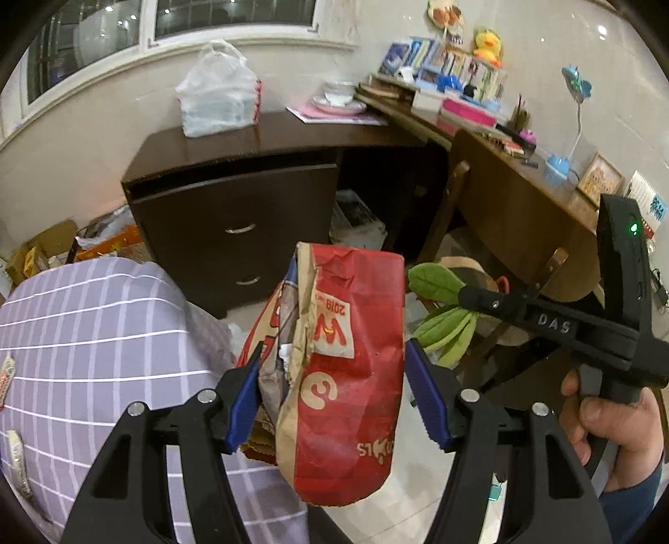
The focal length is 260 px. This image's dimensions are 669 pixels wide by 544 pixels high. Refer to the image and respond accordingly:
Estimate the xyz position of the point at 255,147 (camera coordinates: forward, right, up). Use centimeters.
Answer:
(55.2, -19.8, 32.3)

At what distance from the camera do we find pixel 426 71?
0.64m

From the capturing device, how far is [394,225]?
100.2 cm

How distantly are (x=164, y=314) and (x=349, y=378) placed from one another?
0.581 feet

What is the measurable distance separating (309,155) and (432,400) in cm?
66.9

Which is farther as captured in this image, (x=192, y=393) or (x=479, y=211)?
(x=479, y=211)

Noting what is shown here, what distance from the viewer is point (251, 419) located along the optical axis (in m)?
0.08

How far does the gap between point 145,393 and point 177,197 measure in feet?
1.73

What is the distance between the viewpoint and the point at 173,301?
20.8cm

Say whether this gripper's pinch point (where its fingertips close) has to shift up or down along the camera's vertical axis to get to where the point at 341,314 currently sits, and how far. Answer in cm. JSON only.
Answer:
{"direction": "up", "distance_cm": 2.0}

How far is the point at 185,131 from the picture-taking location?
0.56m

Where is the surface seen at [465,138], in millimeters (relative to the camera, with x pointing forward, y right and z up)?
(429, 268, 294)

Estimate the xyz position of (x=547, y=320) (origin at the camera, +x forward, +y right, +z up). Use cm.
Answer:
(9.9, 11.0, -2.1)

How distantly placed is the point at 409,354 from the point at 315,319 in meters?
0.04

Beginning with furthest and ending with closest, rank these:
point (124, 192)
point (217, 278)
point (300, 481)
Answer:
1. point (217, 278)
2. point (124, 192)
3. point (300, 481)

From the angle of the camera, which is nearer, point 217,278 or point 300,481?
point 300,481

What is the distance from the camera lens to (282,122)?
69.7 cm

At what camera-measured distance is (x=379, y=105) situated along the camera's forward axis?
2.426 ft

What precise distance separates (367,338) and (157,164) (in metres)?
0.66

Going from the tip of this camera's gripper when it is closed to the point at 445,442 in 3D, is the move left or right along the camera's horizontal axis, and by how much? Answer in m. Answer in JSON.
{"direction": "right", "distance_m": 0.032}

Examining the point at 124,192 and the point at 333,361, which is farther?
the point at 124,192

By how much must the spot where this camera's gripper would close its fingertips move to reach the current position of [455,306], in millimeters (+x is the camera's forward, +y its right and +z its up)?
(70, 101, 12)

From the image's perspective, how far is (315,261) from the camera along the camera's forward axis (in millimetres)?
113

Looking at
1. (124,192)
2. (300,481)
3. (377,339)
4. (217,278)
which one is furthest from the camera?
(217,278)

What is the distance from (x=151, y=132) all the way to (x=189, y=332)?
0.92 meters

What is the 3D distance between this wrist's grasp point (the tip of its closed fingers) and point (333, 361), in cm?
3.1

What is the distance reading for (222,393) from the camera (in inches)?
2.97
